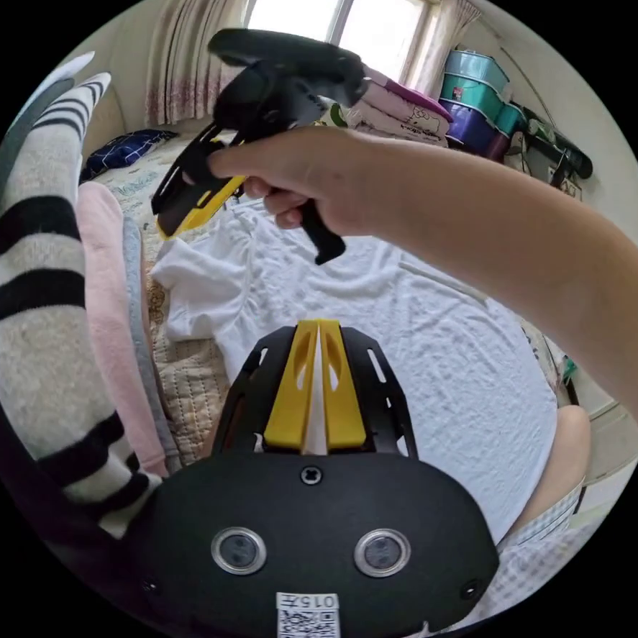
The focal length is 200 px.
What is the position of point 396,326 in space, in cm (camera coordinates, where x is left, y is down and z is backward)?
(-16.2, 1.6, -40.3)

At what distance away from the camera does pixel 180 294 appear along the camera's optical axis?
38.1cm

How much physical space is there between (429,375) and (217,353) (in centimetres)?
40.6

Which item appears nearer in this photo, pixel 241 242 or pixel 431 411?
pixel 431 411

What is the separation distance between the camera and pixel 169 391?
0.275 metres

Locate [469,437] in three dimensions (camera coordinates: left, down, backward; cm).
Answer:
(-30.6, 24.0, -30.1)

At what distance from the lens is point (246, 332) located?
0.366m

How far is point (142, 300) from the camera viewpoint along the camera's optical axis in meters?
0.315

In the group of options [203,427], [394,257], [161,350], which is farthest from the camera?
[394,257]

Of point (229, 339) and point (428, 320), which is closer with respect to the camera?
point (229, 339)

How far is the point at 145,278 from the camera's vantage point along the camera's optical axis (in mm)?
375

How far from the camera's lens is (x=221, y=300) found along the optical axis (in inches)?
15.54

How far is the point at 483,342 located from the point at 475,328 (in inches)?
1.75

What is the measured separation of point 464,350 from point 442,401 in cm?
15.2

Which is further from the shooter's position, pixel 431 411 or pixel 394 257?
pixel 394 257

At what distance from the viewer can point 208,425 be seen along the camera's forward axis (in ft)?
0.876

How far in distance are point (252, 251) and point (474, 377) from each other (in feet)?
1.945

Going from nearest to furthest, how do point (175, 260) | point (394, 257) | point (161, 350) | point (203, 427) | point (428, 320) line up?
point (203, 427)
point (161, 350)
point (175, 260)
point (428, 320)
point (394, 257)

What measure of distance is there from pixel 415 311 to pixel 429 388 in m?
0.179

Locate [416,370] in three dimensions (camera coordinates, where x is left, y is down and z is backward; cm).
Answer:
(-19.1, 10.0, -36.2)

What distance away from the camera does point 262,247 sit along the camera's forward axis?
1.475 feet

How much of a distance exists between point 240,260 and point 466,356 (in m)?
0.576

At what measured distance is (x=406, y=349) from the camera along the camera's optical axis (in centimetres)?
38.2
